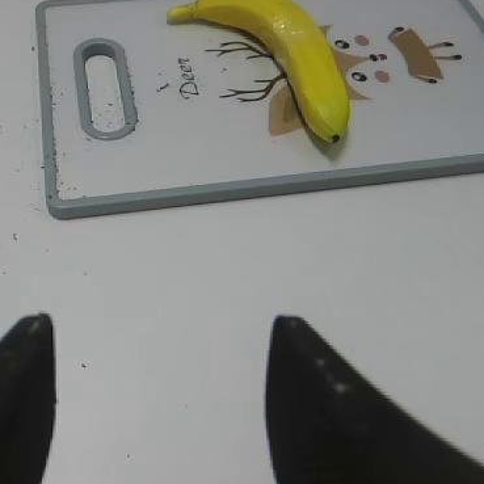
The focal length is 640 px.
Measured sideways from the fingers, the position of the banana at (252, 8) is 2.9 inches to the right.
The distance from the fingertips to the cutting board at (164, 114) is 14.0 inches.
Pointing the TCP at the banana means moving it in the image up.
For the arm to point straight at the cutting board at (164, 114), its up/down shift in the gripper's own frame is 1.4 inches down.
